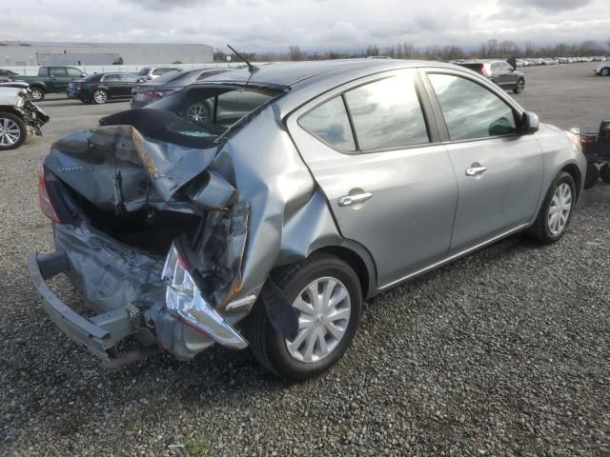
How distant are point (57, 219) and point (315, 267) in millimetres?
1636

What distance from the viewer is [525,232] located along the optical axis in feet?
14.7

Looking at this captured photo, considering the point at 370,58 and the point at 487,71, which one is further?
the point at 487,71

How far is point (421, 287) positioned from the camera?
3799 millimetres

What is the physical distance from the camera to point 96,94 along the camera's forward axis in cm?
2164

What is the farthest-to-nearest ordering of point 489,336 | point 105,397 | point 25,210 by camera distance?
point 25,210, point 489,336, point 105,397

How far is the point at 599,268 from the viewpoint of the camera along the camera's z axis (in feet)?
13.4

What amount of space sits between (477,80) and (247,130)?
6.86ft

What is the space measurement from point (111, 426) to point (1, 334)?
4.48ft

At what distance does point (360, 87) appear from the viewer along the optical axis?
292cm

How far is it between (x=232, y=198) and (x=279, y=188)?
9.8 inches

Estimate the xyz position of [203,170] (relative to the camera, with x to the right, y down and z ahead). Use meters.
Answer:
(-0.49, -0.28, 2.35)

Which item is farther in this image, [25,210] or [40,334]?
[25,210]

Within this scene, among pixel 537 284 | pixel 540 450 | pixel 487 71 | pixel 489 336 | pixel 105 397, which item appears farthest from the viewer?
pixel 487 71

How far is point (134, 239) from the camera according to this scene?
10.1 feet

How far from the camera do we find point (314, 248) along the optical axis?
2.50m

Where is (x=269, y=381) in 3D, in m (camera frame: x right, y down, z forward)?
(-0.20, 0.87, 2.75)

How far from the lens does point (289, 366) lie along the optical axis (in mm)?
2592

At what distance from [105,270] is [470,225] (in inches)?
96.4

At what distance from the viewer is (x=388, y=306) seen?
3.53m

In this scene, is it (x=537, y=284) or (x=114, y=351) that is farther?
(x=537, y=284)

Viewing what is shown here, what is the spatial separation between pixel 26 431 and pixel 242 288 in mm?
1320

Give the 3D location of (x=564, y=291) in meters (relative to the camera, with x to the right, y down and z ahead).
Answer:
(2.00, 0.49, 3.71)
